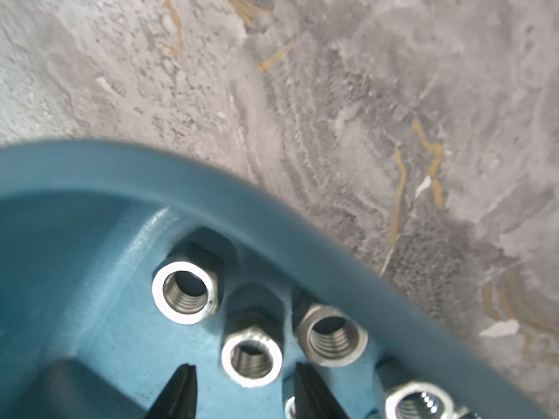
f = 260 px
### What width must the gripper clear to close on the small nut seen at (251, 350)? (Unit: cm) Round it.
2cm

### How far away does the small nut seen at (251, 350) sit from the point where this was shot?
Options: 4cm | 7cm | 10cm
10cm

